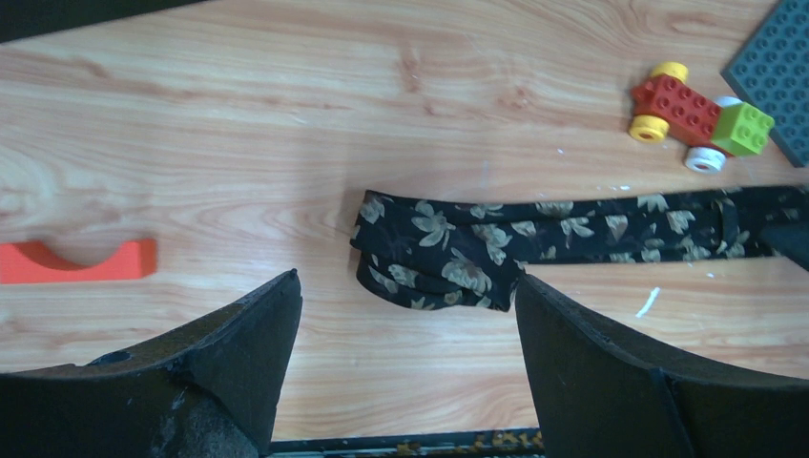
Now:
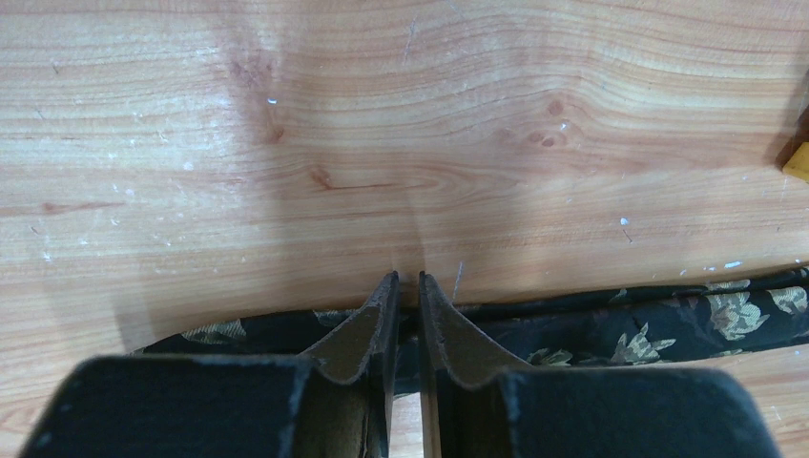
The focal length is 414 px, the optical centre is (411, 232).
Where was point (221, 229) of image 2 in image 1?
[386, 125]
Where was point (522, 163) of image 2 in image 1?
[509, 114]
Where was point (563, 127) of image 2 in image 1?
[524, 101]
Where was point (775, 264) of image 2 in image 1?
[649, 192]
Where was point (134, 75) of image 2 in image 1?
[371, 61]
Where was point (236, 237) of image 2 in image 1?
[391, 130]
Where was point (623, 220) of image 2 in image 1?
[560, 151]
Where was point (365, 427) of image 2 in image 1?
on the gripper
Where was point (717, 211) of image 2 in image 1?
[606, 153]
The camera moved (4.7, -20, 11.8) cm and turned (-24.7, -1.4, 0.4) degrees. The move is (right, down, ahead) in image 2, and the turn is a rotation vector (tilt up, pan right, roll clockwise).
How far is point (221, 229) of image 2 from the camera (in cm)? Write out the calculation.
Match in image 1: (386, 125)
Lens distortion: small
Corrected for the turn = (386, 125) rotated by (24.7, 1.4, -0.4) degrees = (390, -105)
Shift in y = -105 − 229 = -334 px
Pixels from centre = -105 − 232 = -337 px
Depth = (focal length × move down − pixels from centre × move ahead) ÷ shift = (414 × (-20) − (-337) × 11.8) ÷ (-334) = (-8280 − (-3976.6)) ÷ (-334) = -4303.4 ÷ (-334) = 12.9 cm
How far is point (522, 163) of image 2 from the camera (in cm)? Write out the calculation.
Match in image 1: (509, 114)
Lens distortion: small
Corrected for the turn = (509, 114) rotated by (24.7, 1.4, -0.4) degrees = (546, -126)
Shift in y = -126 − 163 = -289 px
Pixels from centre = -126 − 232 = -358 px
Depth = (focal length × move down − pixels from centre × move ahead) ÷ shift = (414 × (-20) − (-358) × 11.8) ÷ (-289) = (-8280 − (-4224.4)) ÷ (-289) = -4055.6 ÷ (-289) = 14.0 cm
